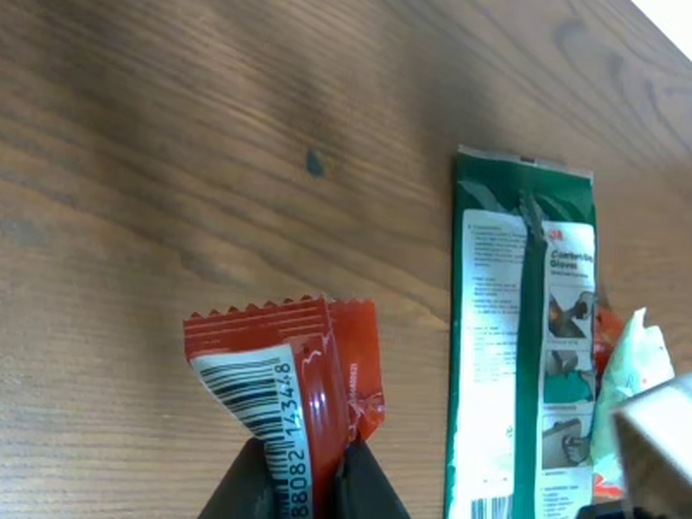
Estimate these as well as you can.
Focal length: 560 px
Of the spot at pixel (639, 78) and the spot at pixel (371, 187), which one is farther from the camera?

The spot at pixel (639, 78)

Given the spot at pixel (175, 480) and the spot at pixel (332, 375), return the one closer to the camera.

The spot at pixel (332, 375)

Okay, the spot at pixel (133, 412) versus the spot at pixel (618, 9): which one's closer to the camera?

The spot at pixel (133, 412)

